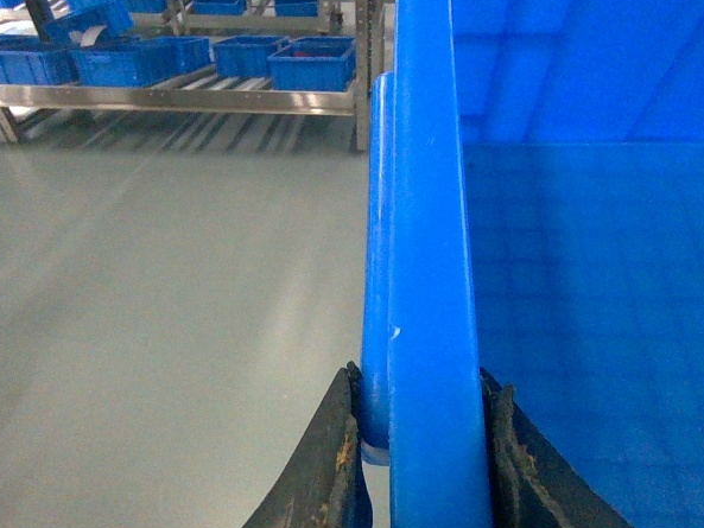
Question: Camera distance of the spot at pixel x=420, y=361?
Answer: The depth is 8.0cm.

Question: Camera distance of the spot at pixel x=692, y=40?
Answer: The depth is 23.5cm.

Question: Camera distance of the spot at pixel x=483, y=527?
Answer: The depth is 6.6cm.

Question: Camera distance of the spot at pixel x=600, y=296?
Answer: The depth is 25.4cm.

